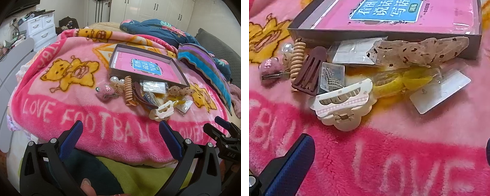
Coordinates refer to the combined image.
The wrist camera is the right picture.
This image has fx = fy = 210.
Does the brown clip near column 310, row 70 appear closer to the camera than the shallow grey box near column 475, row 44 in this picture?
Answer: no
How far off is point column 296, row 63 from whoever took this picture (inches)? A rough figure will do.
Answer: Somewhere near 11 inches.
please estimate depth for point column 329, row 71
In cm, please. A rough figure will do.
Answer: That's 26 centimetres.
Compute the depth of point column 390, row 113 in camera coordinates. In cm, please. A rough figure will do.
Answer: Estimated at 23 centimetres.
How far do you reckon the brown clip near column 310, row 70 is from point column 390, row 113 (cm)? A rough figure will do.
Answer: Estimated: 12 centimetres.
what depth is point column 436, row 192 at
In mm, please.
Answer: Approximately 171 millimetres.
